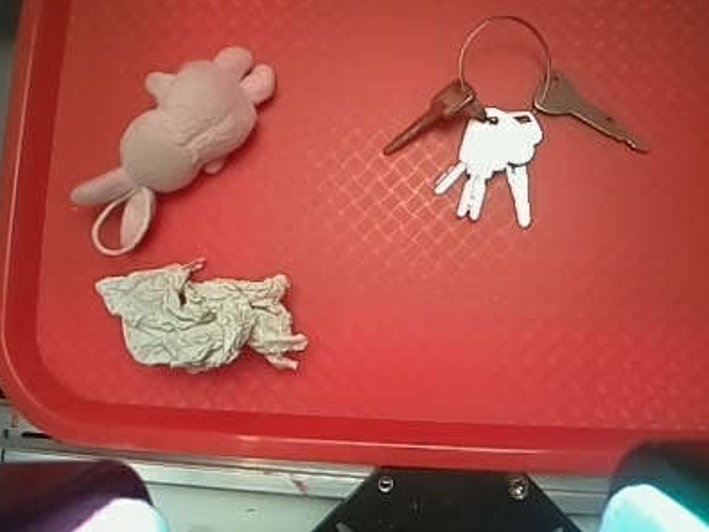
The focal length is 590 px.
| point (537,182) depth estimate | 28.3 cm |
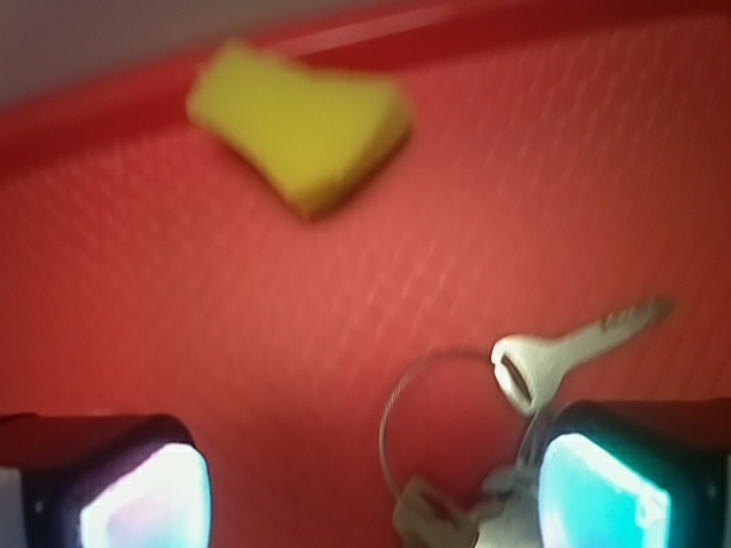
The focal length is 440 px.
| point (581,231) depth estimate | 14.7 cm |
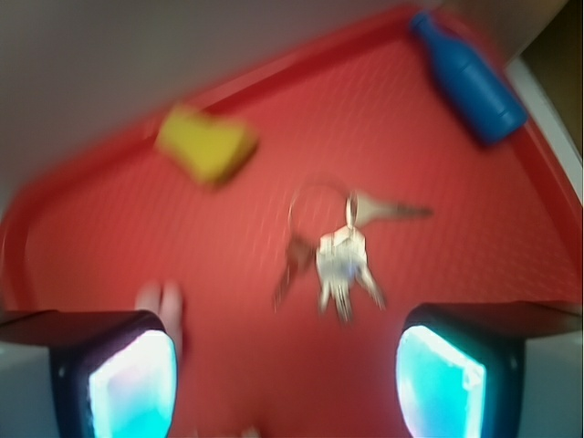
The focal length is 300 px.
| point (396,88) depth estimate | 22.3 cm |
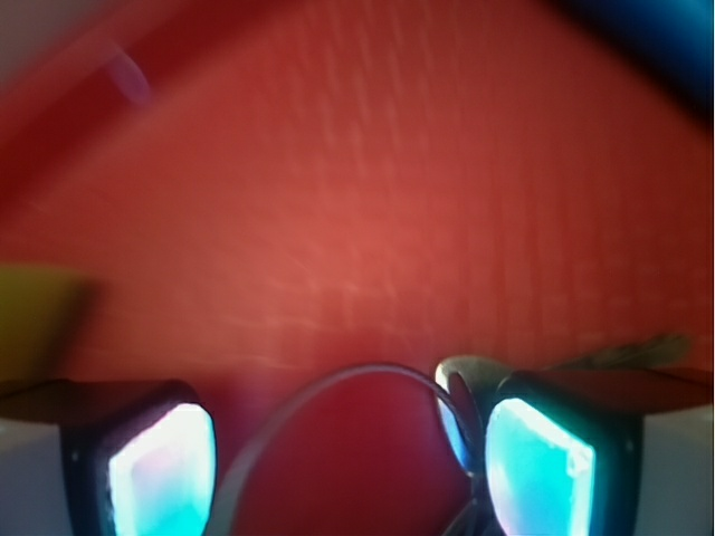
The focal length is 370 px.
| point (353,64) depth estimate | 10.6 cm |
